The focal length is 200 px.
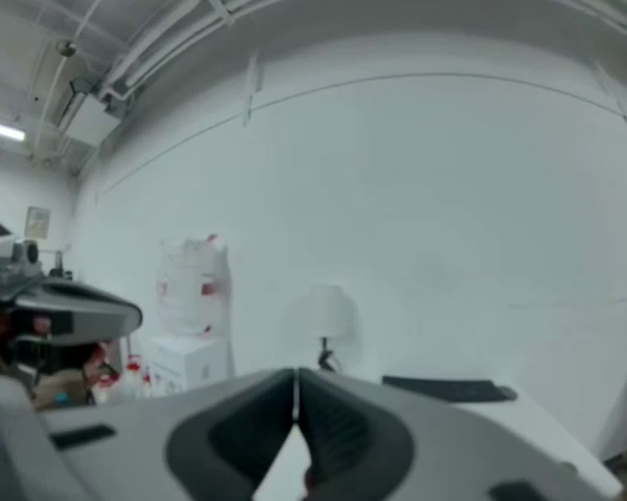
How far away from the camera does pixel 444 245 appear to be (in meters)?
0.72

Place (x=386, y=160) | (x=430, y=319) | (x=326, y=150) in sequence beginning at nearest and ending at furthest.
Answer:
(x=430, y=319), (x=386, y=160), (x=326, y=150)

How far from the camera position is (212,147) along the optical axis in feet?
3.95

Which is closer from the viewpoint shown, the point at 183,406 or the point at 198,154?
the point at 183,406

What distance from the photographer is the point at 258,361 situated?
2.889 feet

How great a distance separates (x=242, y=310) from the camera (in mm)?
950

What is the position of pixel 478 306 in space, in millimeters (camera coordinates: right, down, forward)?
(619, 193, 641)

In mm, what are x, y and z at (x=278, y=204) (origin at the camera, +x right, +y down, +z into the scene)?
(-164, -224, 967)

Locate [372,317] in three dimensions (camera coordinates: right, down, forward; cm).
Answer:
(23.4, 25.6, 76.1)

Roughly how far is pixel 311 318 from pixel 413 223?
529 mm

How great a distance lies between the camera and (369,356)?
2.420 feet

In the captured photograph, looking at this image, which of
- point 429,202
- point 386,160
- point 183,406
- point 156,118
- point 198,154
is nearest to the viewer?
point 183,406

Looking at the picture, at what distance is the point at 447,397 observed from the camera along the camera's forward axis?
52.8cm

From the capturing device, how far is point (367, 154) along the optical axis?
2.828ft

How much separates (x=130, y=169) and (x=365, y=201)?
2460 mm

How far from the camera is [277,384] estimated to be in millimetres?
86

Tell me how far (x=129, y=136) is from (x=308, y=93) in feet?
8.66

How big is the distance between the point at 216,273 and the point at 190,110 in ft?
5.04

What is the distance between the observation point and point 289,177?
0.97 meters

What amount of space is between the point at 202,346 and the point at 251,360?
0.25 meters

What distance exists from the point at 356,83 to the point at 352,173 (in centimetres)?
55.4

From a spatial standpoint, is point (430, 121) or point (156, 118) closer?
point (430, 121)

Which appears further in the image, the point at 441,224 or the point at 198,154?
the point at 198,154
